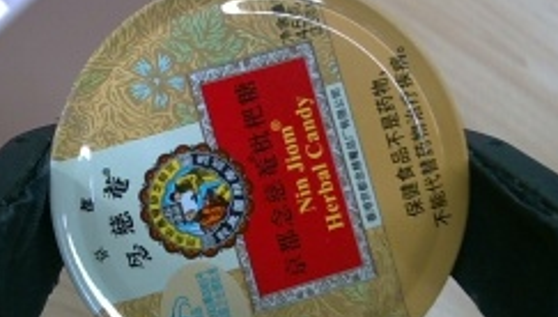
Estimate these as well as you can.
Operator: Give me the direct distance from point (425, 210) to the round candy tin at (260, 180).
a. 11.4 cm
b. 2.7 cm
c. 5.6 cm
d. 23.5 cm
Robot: b. 2.7 cm
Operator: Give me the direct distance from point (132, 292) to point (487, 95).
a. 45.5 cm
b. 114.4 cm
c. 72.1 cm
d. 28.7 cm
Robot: d. 28.7 cm
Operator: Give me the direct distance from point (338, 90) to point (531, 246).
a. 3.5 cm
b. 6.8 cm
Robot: a. 3.5 cm
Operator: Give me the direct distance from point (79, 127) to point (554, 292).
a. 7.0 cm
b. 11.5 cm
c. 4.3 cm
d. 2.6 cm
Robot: a. 7.0 cm
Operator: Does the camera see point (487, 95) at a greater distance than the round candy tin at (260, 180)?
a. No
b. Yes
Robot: b. Yes
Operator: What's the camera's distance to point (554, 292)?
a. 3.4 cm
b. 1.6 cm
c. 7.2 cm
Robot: c. 7.2 cm
